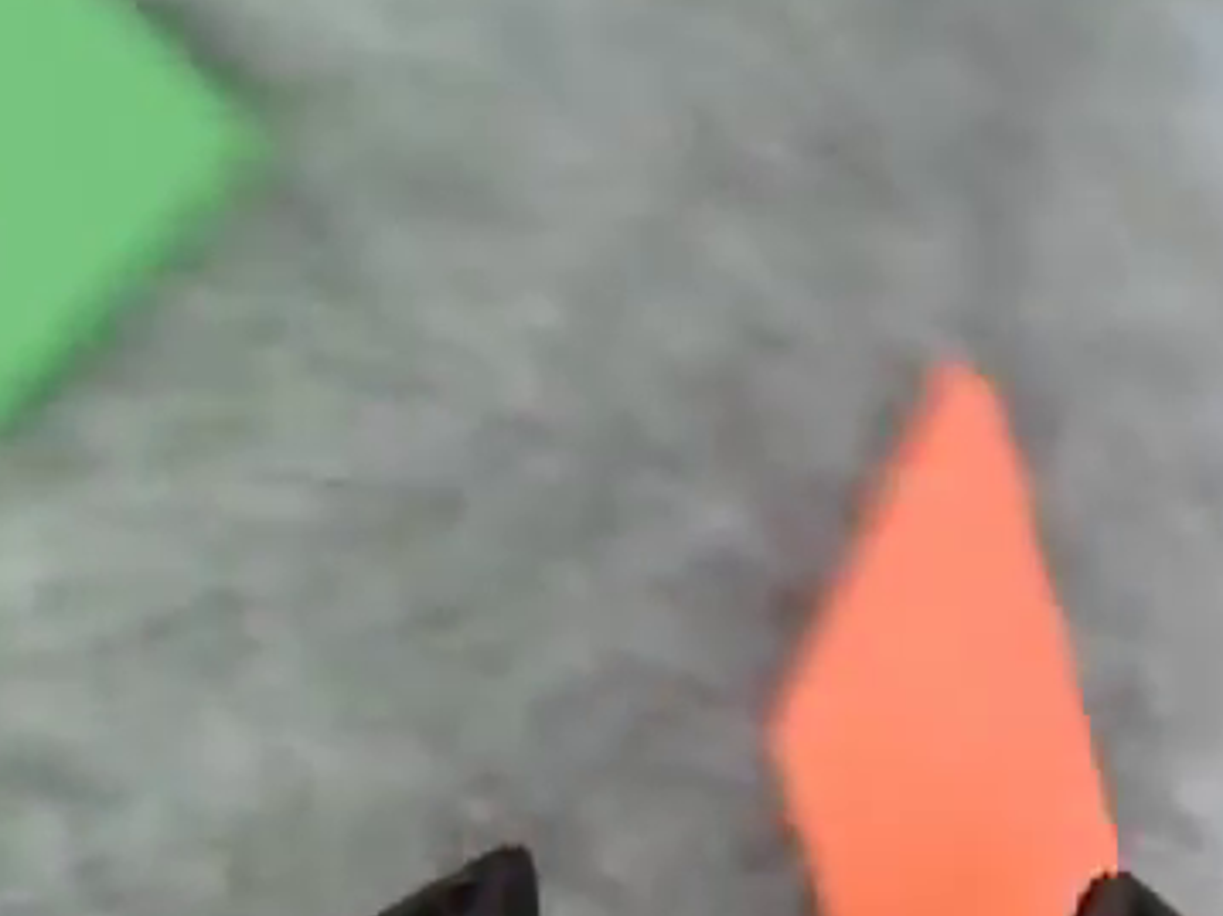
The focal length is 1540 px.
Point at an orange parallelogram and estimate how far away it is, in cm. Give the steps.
Position in the image: (935, 754)
Opposite edges: (805, 846), (1095, 773)
Span in pixels = √((1095 − 805)² + (846 − 773)²) = 299 px
Real span ≈ 2.8 cm
Distance from the camera = focal length × real span ÷ span in pixels = 1540 × 2.8 ÷ 299 = 14.4 cm
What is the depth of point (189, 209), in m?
0.12
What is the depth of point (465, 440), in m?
0.13
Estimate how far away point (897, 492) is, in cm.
13.6
